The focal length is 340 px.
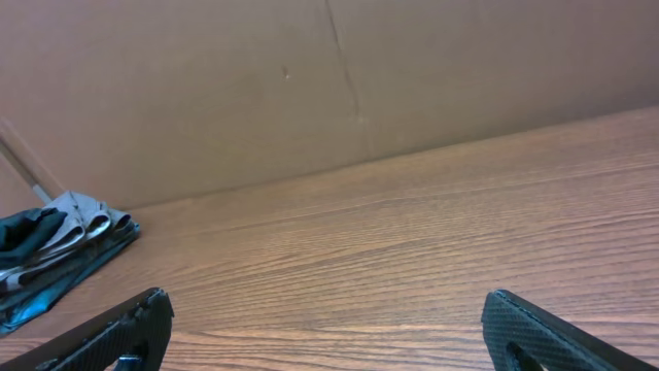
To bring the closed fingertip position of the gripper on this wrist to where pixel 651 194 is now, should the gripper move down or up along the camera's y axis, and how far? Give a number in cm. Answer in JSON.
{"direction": "up", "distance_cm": 2.4}

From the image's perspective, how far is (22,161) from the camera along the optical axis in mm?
823

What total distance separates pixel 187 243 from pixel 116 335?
1.797 feet

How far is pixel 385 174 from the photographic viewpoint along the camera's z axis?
1.875 feet

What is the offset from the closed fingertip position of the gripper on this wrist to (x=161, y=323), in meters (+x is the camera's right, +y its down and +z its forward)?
(-0.045, 0.003, -0.005)

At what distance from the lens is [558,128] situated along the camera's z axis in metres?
0.53

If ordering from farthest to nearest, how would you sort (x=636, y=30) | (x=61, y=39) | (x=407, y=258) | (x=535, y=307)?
(x=61, y=39) > (x=636, y=30) > (x=407, y=258) > (x=535, y=307)

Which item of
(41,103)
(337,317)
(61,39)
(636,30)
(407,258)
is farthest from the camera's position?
(41,103)

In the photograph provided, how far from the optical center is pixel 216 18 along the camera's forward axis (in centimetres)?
54.2

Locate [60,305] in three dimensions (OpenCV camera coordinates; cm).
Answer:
(-42.2, 19.2, 52.4)

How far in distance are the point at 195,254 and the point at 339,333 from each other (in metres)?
0.32

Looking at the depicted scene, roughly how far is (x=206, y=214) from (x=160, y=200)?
0.22 m

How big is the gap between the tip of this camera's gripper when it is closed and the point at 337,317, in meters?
0.26

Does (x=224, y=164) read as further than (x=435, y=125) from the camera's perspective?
Yes

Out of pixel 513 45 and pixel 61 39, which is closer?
pixel 513 45

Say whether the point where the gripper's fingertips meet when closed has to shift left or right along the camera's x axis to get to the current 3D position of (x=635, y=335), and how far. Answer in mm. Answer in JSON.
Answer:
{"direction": "right", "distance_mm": 217}

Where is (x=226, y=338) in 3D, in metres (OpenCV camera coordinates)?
(-0.107, 0.164, 0.353)

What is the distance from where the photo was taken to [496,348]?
88mm

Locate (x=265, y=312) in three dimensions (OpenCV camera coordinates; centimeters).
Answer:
(-6.8, 14.2, 36.9)

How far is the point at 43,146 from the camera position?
30.75 inches

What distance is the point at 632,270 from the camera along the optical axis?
0.908 feet

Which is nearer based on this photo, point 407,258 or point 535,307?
point 535,307

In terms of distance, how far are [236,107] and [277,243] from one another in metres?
0.28

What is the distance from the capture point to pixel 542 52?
49.8cm

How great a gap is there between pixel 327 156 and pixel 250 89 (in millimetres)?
189

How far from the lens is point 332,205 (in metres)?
0.54

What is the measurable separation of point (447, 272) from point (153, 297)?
1.009ft
